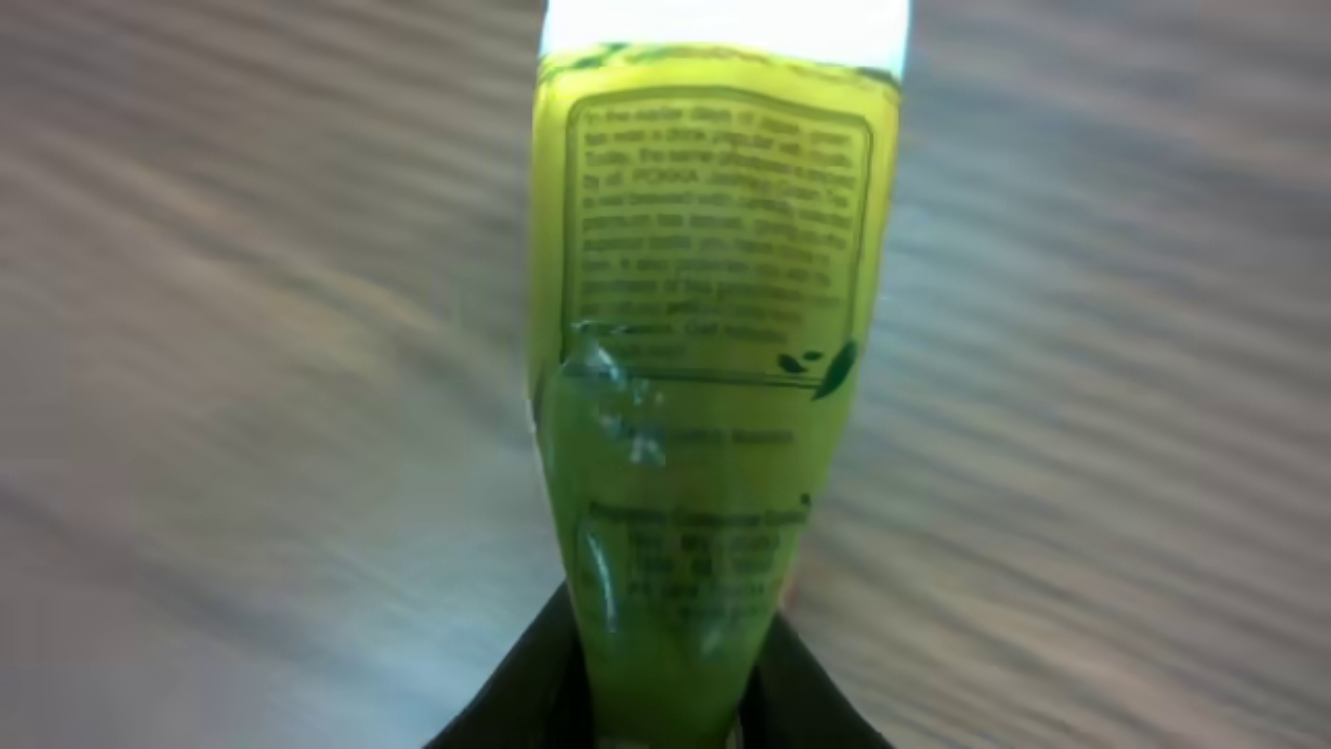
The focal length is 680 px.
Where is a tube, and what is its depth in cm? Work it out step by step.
Pixel: (718, 102)
Edges: (530, 352), (853, 381)
Span in pixels = sqrt((853 - 530)^2 + (381 - 352)^2) = 324 px
Actual span: about 3.5 cm
Distance from the camera = focal length * actual span / span in pixels = 680 * 3.5 / 324 = 7.3 cm
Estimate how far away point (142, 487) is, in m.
0.140
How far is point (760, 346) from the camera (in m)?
0.068
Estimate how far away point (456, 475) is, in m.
0.137
